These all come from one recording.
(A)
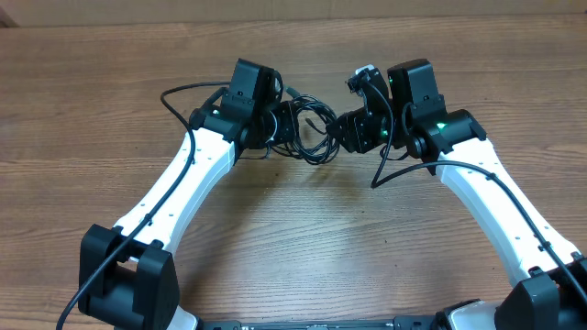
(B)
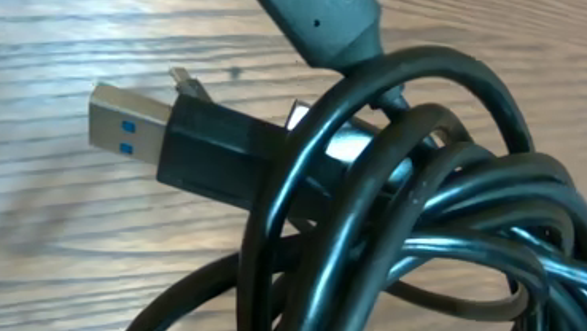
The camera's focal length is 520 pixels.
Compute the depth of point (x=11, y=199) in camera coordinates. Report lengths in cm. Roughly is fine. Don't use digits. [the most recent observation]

Twenty centimetres.

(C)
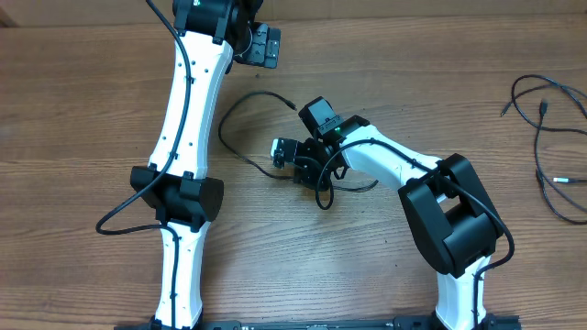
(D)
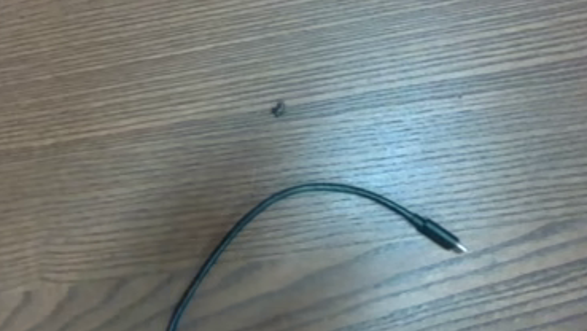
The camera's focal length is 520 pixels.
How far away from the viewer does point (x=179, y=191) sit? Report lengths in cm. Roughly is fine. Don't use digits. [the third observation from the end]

Twenty-four centimetres.

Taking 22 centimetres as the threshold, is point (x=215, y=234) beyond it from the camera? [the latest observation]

Yes.

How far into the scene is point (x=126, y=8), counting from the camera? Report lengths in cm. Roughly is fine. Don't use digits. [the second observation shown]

Twenty-three centimetres.

